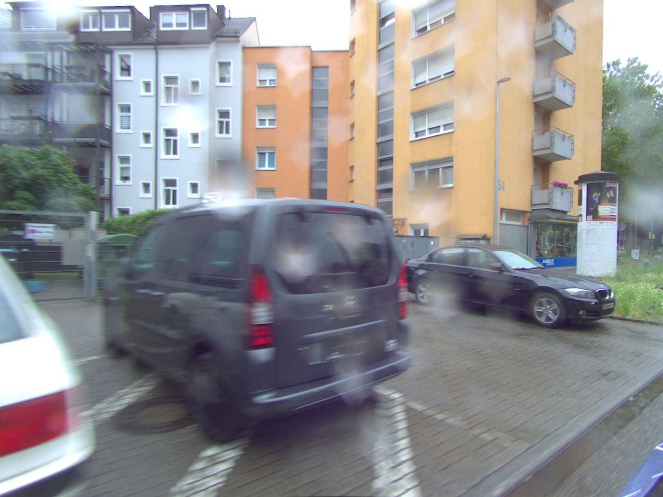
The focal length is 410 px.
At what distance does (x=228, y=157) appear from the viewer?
2786cm

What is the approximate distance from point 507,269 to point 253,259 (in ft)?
21.1

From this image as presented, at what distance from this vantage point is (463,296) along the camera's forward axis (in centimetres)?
864

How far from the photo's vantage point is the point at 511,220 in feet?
67.5

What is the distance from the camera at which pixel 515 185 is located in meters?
20.0

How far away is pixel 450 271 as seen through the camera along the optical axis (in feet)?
29.5

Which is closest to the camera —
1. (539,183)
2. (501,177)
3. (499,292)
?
(499,292)

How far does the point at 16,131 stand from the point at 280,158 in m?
17.5

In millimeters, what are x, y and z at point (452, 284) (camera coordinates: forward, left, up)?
(8892, -2635, -759)

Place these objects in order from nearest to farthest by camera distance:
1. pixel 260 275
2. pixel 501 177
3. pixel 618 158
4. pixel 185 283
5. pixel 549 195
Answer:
pixel 260 275 < pixel 185 283 < pixel 501 177 < pixel 549 195 < pixel 618 158

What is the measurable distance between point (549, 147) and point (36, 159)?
2222 cm

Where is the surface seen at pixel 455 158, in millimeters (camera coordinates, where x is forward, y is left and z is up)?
(20637, -6253, 4381)

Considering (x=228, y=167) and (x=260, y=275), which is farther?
(x=228, y=167)

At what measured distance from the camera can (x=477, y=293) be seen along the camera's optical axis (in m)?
8.38

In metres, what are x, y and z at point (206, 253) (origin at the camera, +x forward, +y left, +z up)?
(3.25, 0.98, -0.04)

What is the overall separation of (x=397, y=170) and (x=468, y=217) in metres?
5.40

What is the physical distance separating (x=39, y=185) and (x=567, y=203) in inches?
919

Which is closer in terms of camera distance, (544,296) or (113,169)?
(544,296)

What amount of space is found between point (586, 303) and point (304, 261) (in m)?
6.19

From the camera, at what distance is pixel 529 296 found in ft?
24.8

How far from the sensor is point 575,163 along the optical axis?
24706mm

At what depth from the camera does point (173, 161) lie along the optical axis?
88.2ft

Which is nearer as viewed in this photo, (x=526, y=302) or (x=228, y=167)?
(x=526, y=302)
